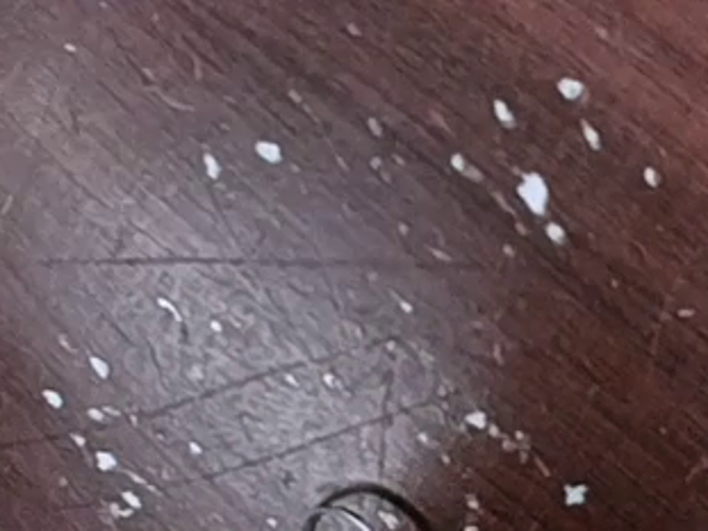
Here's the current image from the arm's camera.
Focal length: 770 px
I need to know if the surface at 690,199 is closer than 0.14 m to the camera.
yes

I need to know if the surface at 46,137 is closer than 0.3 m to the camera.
yes

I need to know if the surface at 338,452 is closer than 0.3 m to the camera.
yes

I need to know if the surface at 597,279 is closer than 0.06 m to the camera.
no

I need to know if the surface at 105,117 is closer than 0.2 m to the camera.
yes

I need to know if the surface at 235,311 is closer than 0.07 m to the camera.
no

